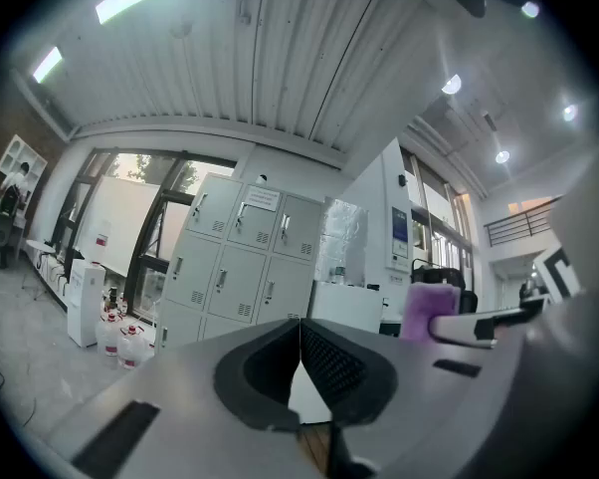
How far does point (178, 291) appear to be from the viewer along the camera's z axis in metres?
0.71

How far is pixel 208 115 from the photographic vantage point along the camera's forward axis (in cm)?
140.7

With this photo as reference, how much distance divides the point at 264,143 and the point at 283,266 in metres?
1.54

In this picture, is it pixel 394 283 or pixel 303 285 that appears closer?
pixel 303 285

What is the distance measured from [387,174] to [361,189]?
2.326ft

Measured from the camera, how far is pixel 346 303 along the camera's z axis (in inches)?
34.88

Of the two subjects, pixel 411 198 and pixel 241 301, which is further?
pixel 411 198

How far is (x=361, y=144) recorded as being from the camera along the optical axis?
133.7cm

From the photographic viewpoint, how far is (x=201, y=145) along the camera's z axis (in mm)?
1549

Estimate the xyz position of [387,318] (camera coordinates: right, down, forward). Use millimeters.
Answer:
(1046, 928, 1507)

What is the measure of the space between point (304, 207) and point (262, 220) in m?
0.32

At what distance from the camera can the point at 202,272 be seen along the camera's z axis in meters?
0.78

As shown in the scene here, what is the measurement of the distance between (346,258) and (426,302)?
988 millimetres

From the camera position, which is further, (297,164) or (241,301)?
(297,164)

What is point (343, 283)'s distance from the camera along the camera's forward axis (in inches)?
38.53

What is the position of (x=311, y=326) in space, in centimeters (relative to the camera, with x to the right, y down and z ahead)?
(0.9, 6.1, 9.6)

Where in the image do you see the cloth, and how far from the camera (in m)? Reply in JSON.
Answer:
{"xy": [427, 308], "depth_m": 0.133}

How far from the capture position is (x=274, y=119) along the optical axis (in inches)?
57.44
